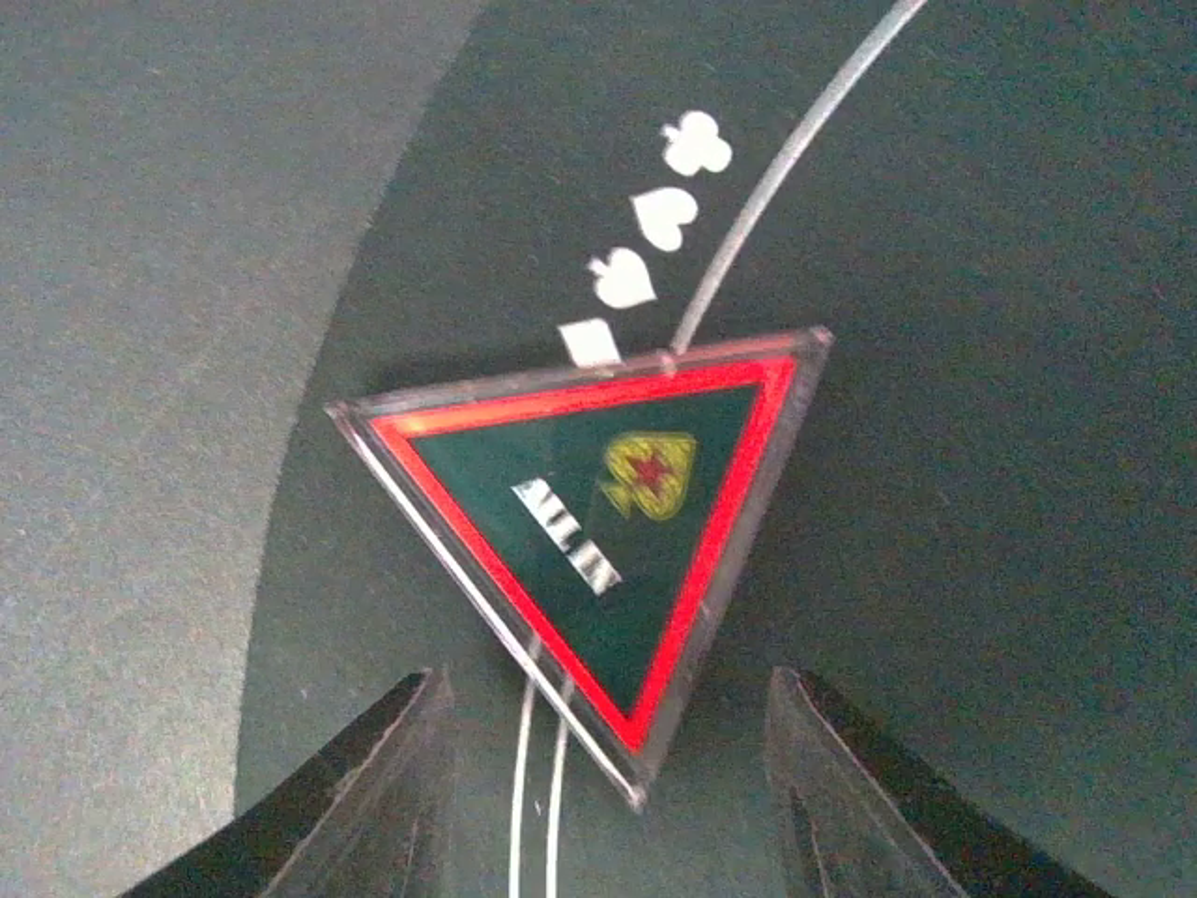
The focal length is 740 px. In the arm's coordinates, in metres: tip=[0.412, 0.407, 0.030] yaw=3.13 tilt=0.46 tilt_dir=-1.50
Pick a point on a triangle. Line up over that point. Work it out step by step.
Triangle: pixel (588, 500)
Spot straight below the gripper: (615, 678)
Offset right in the image ≈ -0.003 m
Offset up in the image ≈ 0.026 m
Image right, in the arm's axes = (cos(yaw), sin(yaw)) = (cos(3.13), sin(3.13)) = (-1.000, 0.012)
Image up, in the arm's axes = (-sin(yaw), cos(yaw)) = (-0.012, -1.000)
Move = offset right · image right + offset up · image up = -0.003 · (-1.000, 0.012) + 0.026 · (-0.012, -1.000) = (0.003, -0.026) m
Target = tip + move = (0.412, 0.407) + (0.003, -0.026) = (0.415, 0.381) m
Distance to move = √(0.003² + (-0.026)²) = 0.026 m
Lined up already (within 0.02 m)? 0.026 ≥ 0.02, so no
